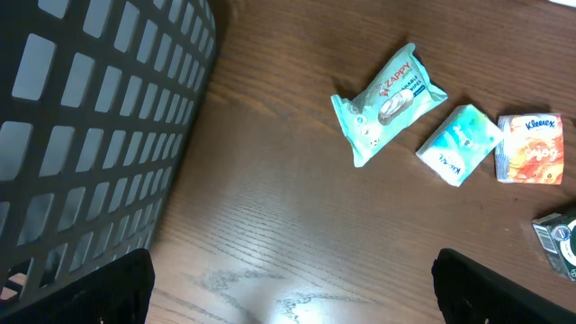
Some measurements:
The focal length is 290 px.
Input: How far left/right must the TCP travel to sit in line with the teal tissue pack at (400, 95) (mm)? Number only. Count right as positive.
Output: 113
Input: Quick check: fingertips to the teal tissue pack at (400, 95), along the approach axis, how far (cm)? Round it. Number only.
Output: 22
